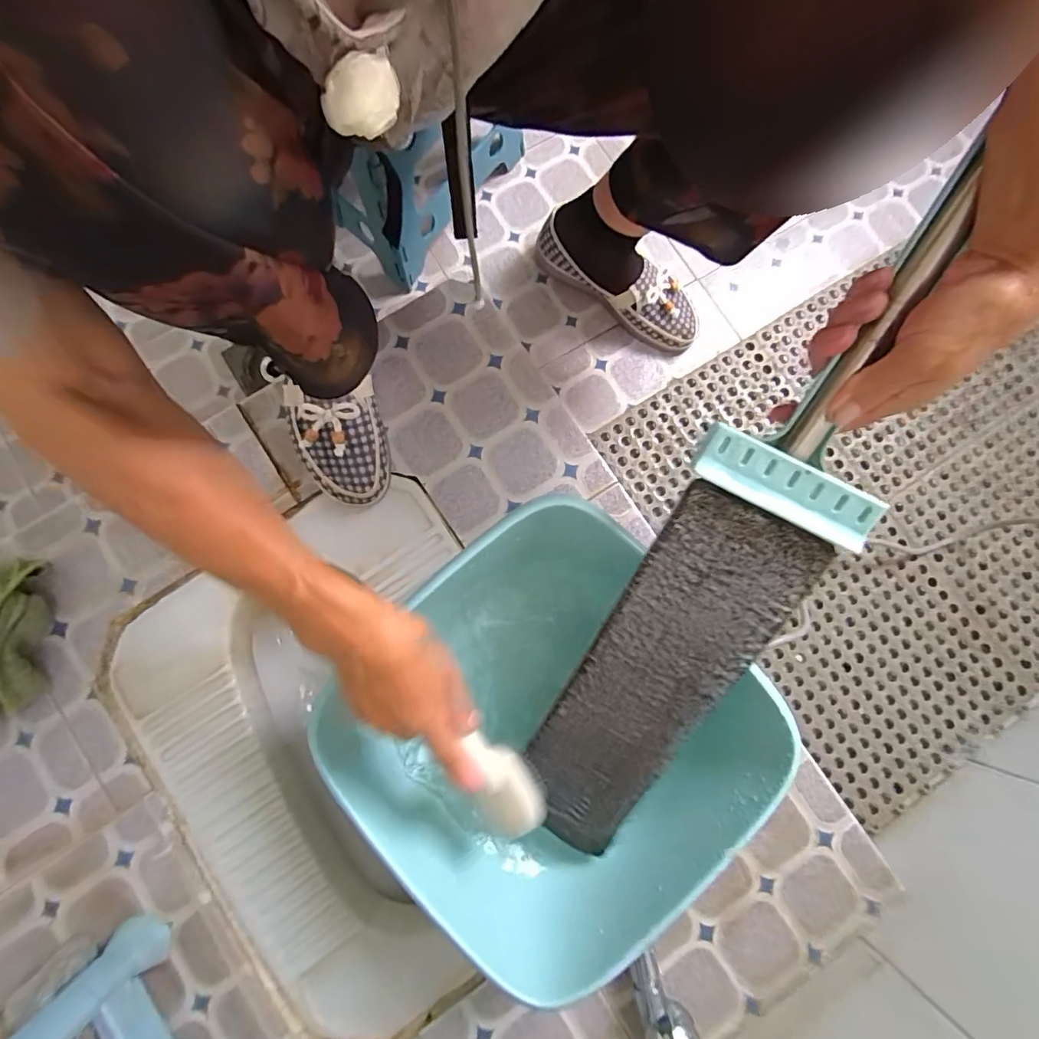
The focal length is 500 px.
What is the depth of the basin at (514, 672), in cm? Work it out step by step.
Edge pixels: (408, 602), (694, 901)
True span ≈ 37.5 cm
Apparent span = √((694 - 408)² + (901 - 602)²) = 414 px
Depth = focal length · true span / apparent span = 500 · 37.5 / 414 = 45.3 cm
